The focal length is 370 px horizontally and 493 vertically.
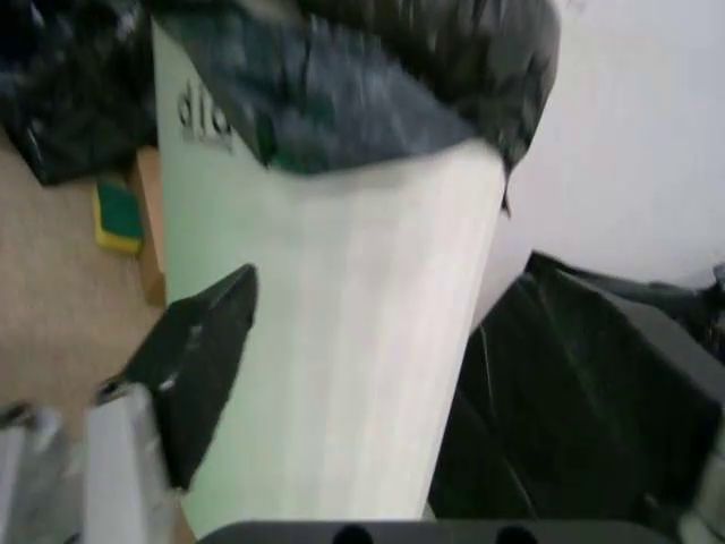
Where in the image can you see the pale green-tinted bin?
(340, 341)

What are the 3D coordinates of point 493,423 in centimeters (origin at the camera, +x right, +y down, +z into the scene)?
(16.2, 13.1, 43.6)

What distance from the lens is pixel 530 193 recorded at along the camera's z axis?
1.606ft

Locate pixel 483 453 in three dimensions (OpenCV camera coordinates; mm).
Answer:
(150, 158, 437)

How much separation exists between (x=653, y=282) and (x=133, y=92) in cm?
85.0

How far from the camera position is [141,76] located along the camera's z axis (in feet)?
2.30

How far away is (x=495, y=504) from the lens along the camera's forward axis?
41.8cm

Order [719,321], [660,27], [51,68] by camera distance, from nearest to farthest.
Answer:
[719,321] < [660,27] < [51,68]

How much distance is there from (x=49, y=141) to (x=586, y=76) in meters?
0.81

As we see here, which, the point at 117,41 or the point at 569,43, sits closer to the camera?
the point at 569,43

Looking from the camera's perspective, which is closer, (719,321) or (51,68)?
(719,321)

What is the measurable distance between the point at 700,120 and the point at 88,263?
0.82m

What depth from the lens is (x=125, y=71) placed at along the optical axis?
0.67 metres

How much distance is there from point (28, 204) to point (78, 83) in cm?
17.6

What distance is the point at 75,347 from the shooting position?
0.49 metres

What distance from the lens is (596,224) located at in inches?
17.12

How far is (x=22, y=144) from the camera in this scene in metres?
0.58

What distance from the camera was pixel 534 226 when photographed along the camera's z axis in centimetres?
48.1
